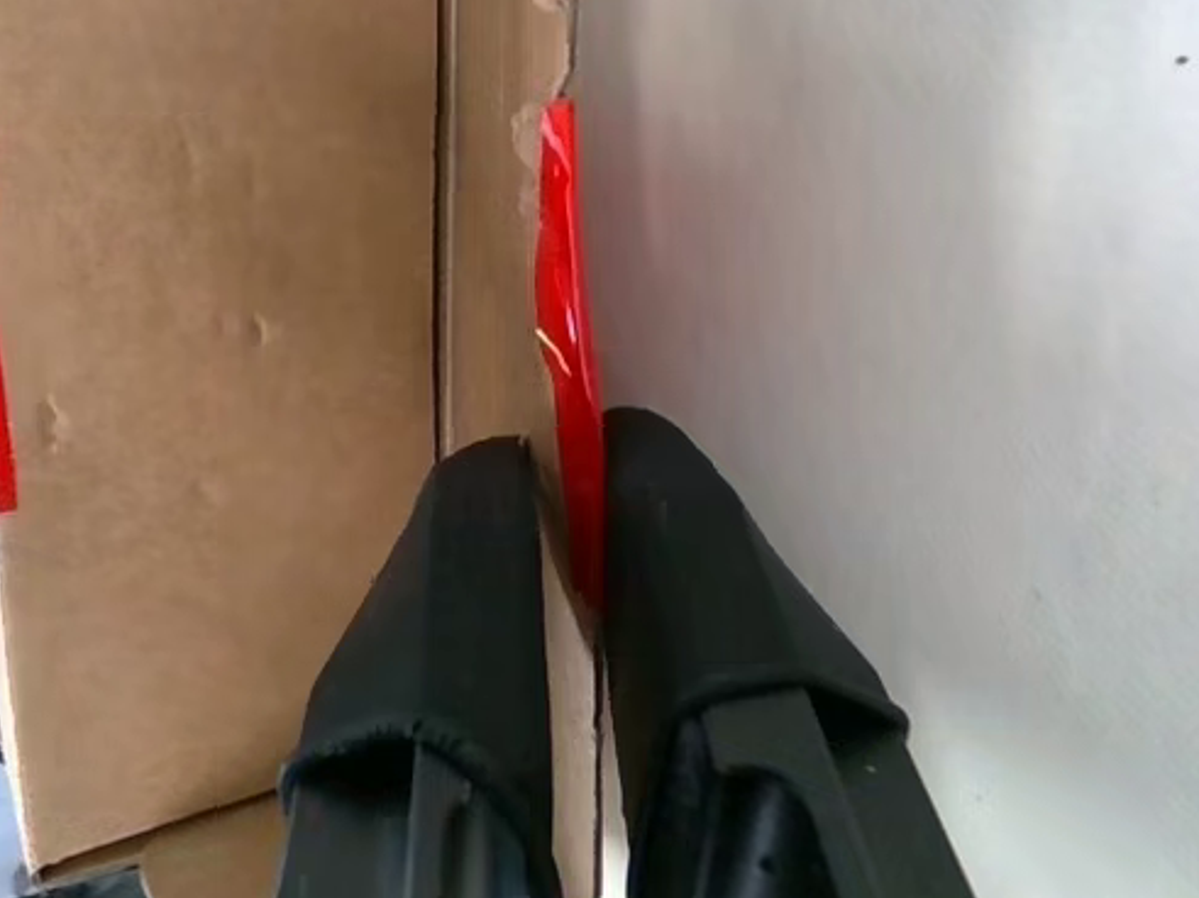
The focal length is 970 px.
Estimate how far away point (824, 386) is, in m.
0.11
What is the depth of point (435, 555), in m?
0.07
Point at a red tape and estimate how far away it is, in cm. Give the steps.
Location: (565, 333)
Endpoints: (546, 114), (590, 600)
Apparent size = sqrt((590 - 546)^2 + (600 - 114)^2) = 488 px
Real size: about 4.1 cm
Depth = focal length * real size / apparent size = 970 * 4.1 / 488 = 8.1 cm
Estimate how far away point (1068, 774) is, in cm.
9.6
